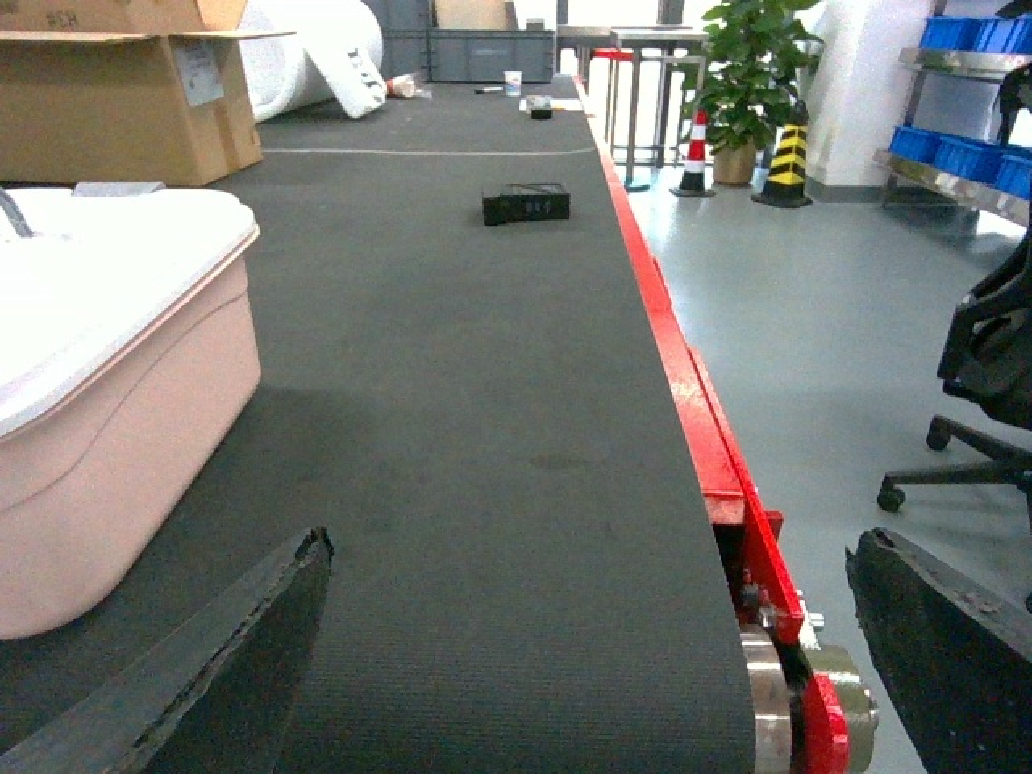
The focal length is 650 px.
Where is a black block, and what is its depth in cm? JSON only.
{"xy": [526, 205], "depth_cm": 98.4}
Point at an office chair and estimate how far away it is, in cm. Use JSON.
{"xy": [994, 370], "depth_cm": 137.5}
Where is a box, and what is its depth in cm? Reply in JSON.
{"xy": [113, 452], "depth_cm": 33.7}
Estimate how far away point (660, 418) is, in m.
0.519
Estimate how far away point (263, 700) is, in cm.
8.4
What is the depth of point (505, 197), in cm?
97.1
